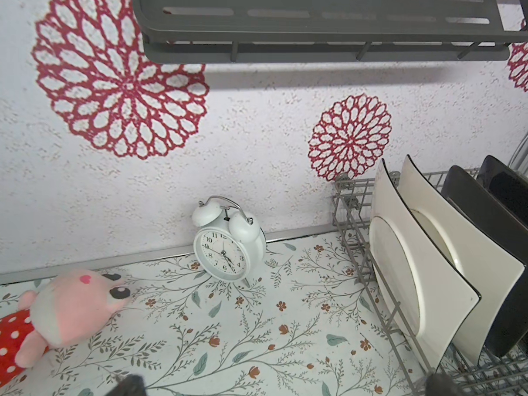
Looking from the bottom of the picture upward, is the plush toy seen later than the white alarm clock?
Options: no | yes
no

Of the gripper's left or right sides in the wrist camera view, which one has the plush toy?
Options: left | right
left

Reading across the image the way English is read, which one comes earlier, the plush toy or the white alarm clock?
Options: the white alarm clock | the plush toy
the plush toy

